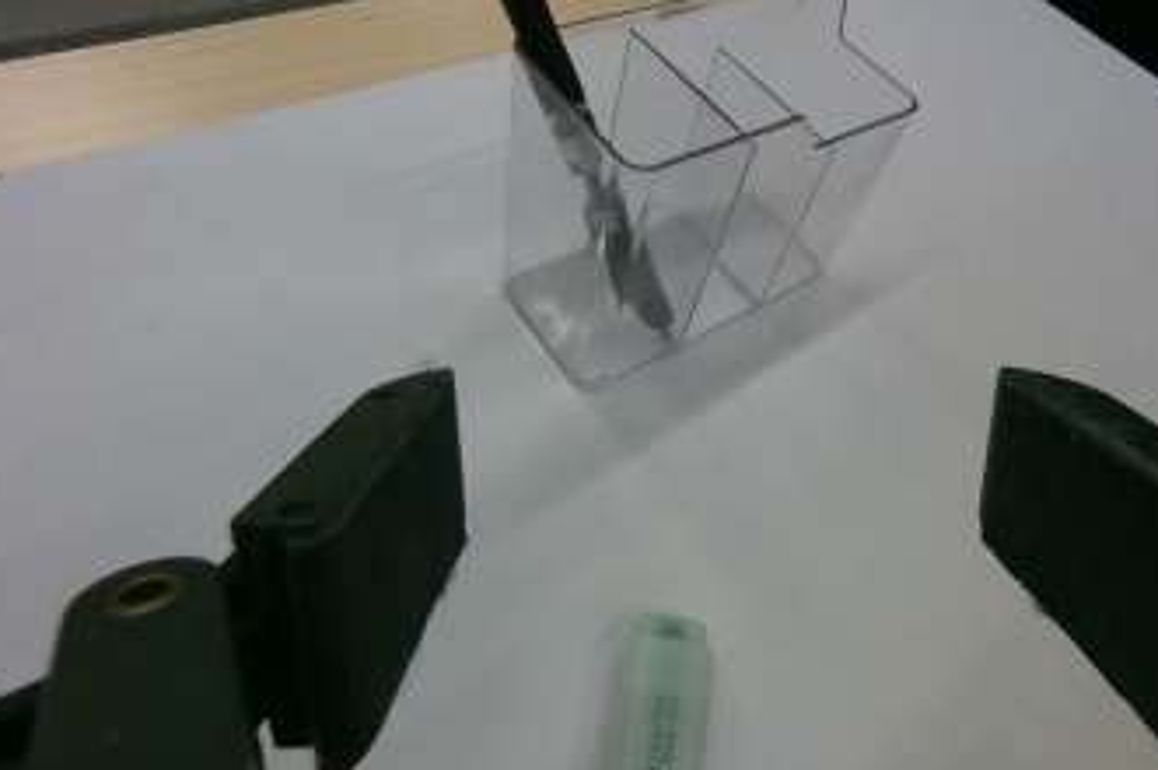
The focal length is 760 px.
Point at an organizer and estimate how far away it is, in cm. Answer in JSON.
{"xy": [687, 190], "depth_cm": 20.5}
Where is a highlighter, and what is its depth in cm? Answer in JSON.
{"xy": [662, 687], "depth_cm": 20.0}
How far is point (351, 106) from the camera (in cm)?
32.9
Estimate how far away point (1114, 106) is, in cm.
46.7
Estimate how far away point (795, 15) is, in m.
0.271
